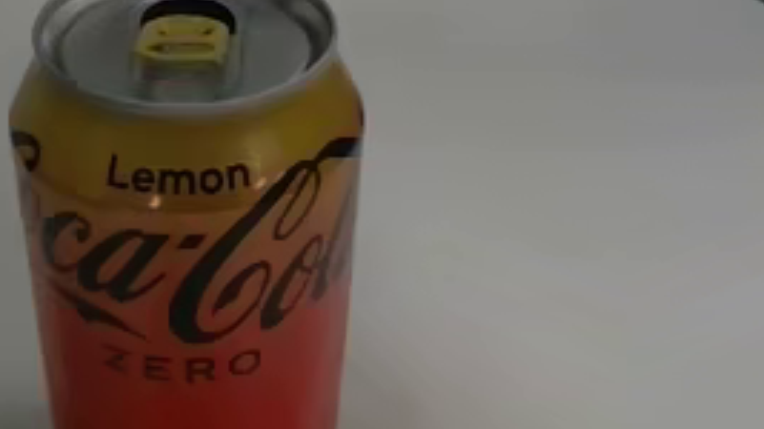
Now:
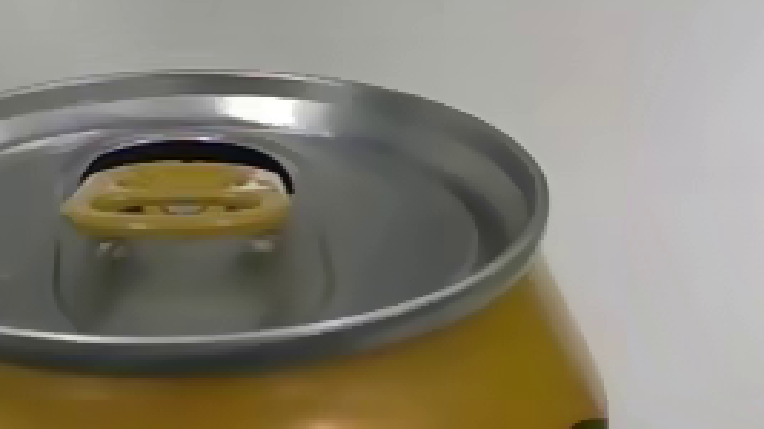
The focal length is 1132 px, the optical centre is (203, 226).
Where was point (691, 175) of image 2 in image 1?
out of view
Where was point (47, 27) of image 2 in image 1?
hidden
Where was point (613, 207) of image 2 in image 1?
out of view
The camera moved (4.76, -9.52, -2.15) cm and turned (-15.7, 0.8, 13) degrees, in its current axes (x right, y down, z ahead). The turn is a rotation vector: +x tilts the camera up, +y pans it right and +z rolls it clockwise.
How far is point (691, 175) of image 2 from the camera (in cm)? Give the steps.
Same point in image 1: out of view, so can't triangulate
Estimated depth ≈ 33.2 cm
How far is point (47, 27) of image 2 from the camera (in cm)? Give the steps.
Same point in image 1: hidden, so can't triangulate
Estimated depth ≈ 40.8 cm
